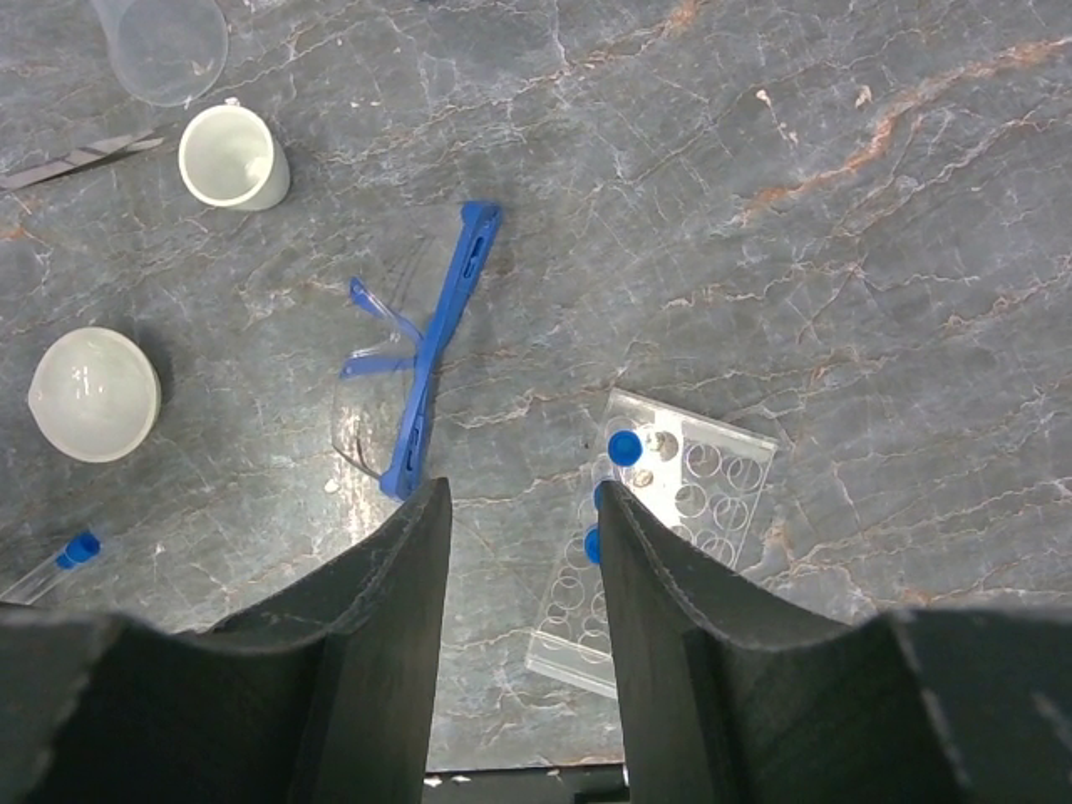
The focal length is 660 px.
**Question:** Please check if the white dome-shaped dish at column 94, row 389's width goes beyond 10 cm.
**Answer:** No

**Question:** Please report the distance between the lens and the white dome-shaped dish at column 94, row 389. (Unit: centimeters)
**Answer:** Around 32.4 cm

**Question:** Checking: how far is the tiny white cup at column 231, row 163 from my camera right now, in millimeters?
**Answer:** Around 313 mm

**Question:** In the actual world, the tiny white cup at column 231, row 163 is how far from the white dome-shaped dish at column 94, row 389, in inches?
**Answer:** Around 5.2 in

